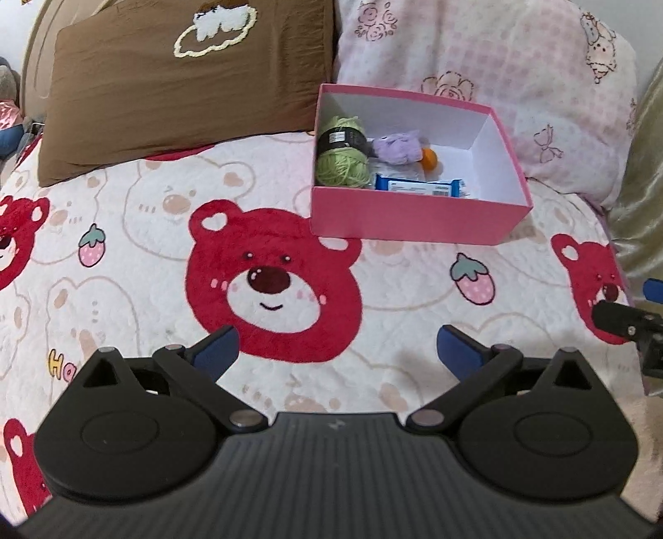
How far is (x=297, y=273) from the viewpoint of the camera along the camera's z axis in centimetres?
38.9

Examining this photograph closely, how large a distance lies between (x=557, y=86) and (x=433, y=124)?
25.7 centimetres

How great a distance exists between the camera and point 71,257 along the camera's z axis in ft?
1.203

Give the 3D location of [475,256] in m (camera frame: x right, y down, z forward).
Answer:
(0.205, 0.001, 0.419)

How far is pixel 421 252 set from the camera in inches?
16.52

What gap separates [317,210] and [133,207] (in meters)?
0.310

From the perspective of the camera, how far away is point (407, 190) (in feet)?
1.320

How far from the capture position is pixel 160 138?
0.441m

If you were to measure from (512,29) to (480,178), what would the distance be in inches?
10.91

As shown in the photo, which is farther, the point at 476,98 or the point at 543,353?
the point at 476,98

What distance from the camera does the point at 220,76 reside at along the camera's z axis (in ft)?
1.336

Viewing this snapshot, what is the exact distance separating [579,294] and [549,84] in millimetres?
363

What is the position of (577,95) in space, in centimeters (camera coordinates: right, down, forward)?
(43.8, -29.1, 37.2)

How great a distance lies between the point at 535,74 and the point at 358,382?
1.819ft

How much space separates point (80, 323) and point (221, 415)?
0.426 m

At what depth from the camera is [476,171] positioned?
1.620ft

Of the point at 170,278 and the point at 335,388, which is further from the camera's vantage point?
the point at 170,278

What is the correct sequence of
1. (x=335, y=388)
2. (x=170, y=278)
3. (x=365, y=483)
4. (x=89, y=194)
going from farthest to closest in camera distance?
(x=89, y=194), (x=170, y=278), (x=335, y=388), (x=365, y=483)

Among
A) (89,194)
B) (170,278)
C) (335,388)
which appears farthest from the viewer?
(89,194)

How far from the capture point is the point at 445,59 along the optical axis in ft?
1.338

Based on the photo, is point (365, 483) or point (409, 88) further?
point (409, 88)

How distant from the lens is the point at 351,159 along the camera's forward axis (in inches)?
15.58

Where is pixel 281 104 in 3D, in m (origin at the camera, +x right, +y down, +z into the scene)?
(-0.085, -0.241, 0.446)
